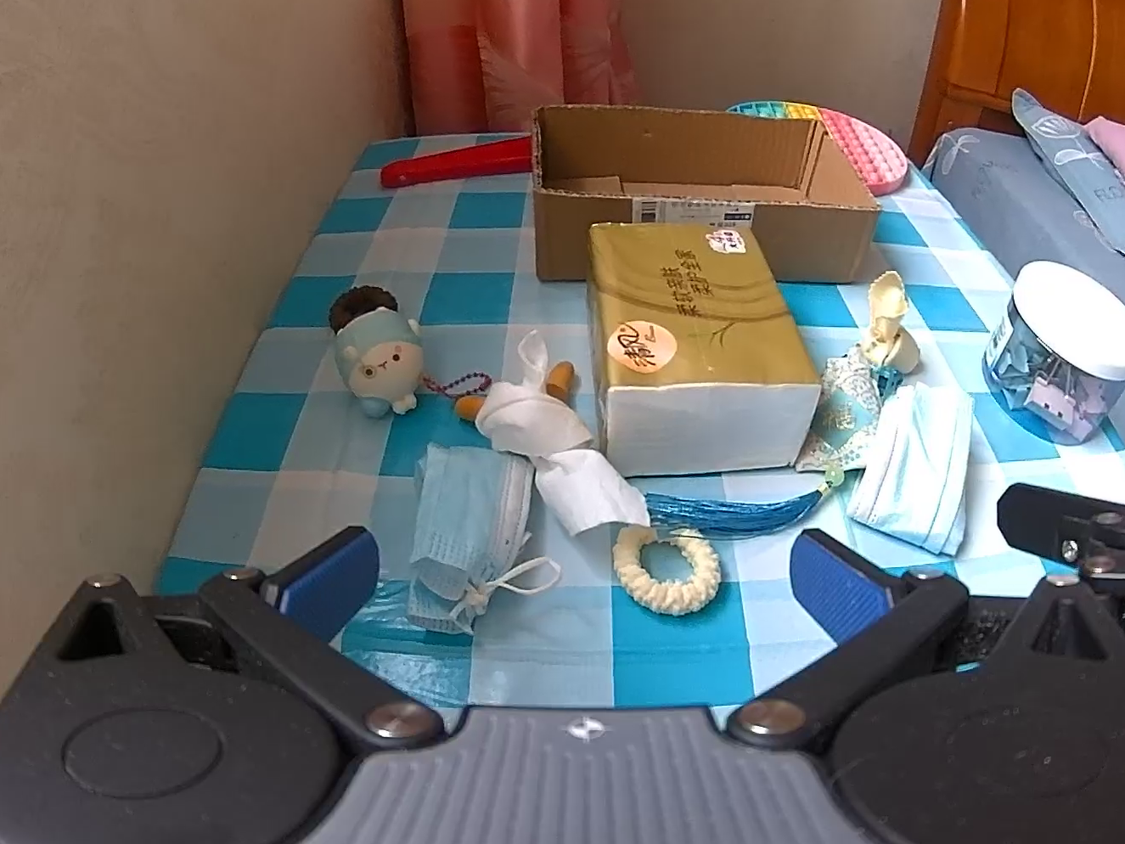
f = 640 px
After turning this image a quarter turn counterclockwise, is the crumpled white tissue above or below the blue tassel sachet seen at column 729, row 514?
below
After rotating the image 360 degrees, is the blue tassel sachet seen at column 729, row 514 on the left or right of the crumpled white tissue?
right
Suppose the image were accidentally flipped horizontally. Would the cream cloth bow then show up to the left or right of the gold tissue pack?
left
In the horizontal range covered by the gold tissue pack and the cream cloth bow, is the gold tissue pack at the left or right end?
left
